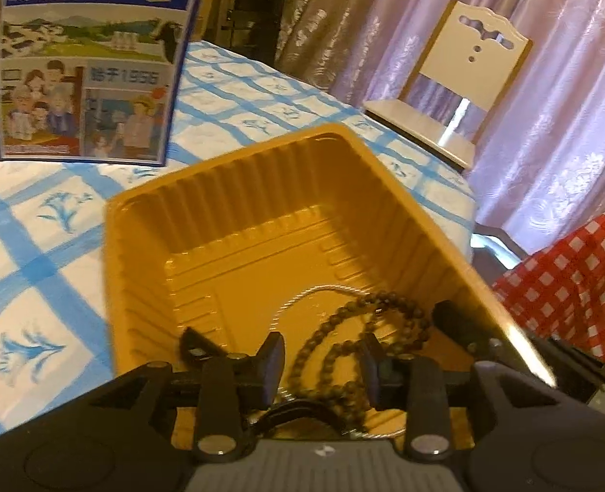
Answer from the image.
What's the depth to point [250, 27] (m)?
Point [250, 27] sits about 1.518 meters away.
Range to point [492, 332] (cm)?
Estimated at 18.0 centimeters.
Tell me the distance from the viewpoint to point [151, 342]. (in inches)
Looks like 8.2 inches.
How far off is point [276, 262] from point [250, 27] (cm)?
Estimated: 163.8 centimeters.
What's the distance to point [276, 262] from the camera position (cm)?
It's 30.2 centimeters away.
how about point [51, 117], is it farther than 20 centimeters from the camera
Yes
